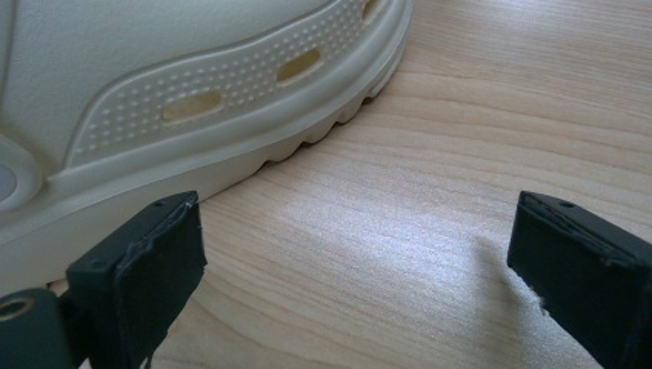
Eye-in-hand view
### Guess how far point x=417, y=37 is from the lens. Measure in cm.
15.3

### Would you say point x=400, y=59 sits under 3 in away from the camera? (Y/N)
N.

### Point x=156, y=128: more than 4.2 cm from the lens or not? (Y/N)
Y.

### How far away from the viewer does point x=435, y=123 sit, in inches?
5.2

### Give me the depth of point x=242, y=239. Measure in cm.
12.1

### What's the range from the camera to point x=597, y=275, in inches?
2.4

